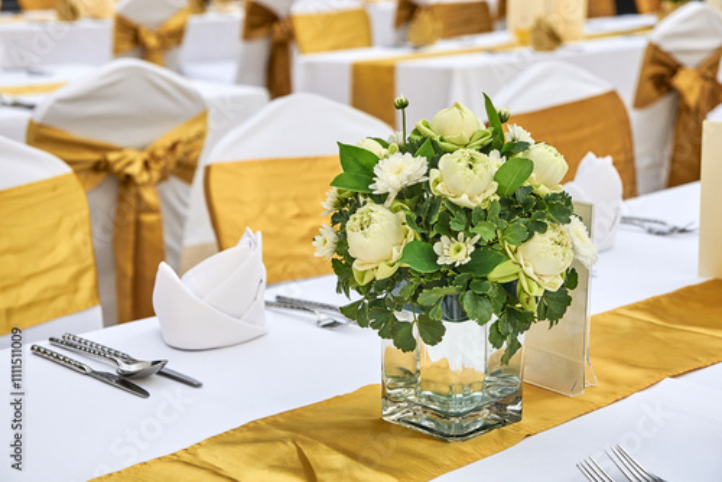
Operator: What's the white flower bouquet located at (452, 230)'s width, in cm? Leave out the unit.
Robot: 28.2
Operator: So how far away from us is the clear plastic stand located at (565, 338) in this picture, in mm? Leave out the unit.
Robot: 1744
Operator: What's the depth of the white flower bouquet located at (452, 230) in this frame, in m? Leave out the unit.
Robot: 1.592
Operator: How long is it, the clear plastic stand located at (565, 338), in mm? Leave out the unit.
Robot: 218
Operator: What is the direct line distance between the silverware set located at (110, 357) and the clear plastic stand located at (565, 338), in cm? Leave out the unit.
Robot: 54.8
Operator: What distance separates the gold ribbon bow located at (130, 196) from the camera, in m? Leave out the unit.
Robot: 2.912
